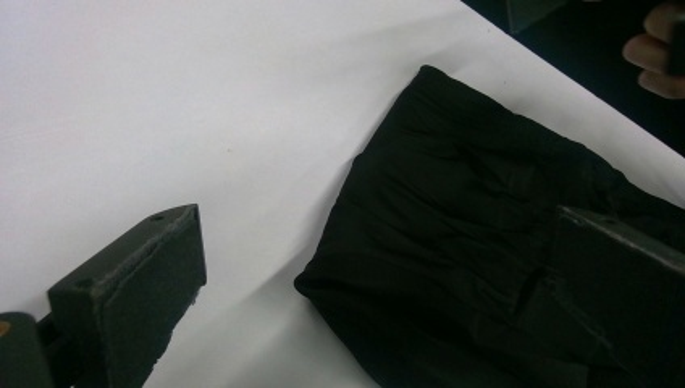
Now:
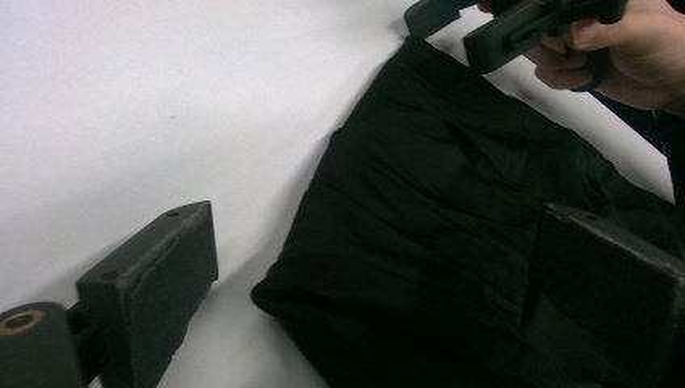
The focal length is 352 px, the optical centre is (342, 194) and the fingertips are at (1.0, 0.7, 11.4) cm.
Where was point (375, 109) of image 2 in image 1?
[390, 135]
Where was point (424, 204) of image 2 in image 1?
[434, 215]
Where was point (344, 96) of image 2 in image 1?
[366, 124]
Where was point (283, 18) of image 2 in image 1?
[312, 60]
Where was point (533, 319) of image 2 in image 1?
[525, 309]
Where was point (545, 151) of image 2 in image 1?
[551, 164]
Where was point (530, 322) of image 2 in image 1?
[522, 312]
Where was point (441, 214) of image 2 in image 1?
[447, 222]
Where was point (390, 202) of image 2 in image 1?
[404, 214]
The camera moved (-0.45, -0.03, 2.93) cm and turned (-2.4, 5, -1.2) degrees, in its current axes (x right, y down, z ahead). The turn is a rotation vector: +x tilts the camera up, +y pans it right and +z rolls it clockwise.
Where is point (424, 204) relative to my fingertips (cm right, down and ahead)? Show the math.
Same point in image 1: (434, 215)
Lens distortion: small
With the camera's turn undone = (434, 215) rotated by (2.4, -5, 1.2) degrees = (401, 202)
Shift in x = 401 - 424 = -23 px
Pixels from centre = 401 - 342 = 59 px
Depth = (focal length * move right - pixels from centre * move ahead) / shift = (352 * (-0.45) - 59 * 2.93) / (-23) = (-158.4 - 172.87) / (-23) = -331.27 / (-23) = 14.4 cm
Right of the camera = (x - centre x) * depth / focal length = (424 - 342) * 14.4 / 352 = 3.4 cm
Down from the camera = (y - centre y) * depth / focal length = (204 - 194) * 14.4 / 352 = 0.4 cm
Offset = (right, down, depth) - fingertips = (3.4, 0.4, 14.4) - (1.0, 0.7, 11.4) = (2.4, -0.3, 3.0) cm
Between the fingers? no
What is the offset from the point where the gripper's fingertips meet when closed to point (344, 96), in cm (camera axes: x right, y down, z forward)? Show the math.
Same point in image 1: (366, 124)
Lens distortion: small
With the camera's turn undone = (366, 124) rotated by (2.4, -5, 1.2) degrees = (337, 109)
Shift in y = 109 - 96 = 13 px
Pixels from centre = 109 - 194 = -85 px
Depth = (focal length * move down - pixels from centre * move ahead) / shift = (352 * (-0.03) - (-85) * 2.93) / 13 = (-10.56 - (-249.05)) / 13 = 238.49 / 13 = 18.3 cm
Right of the camera = (x - centre x) * depth / focal length = (344 - 342) * 18.3 / 352 = 0.1 cm
Down from the camera = (y - centre y) * depth / focal length = (96 - 194) * 18.3 / 352 = -5.1 cm
Offset = (right, down, depth) - fingertips = (0.1, -5.1, 18.3) - (1.0, 0.7, 11.4) = (-0.9, -5.8, 6.9) cm
Between the fingers? no
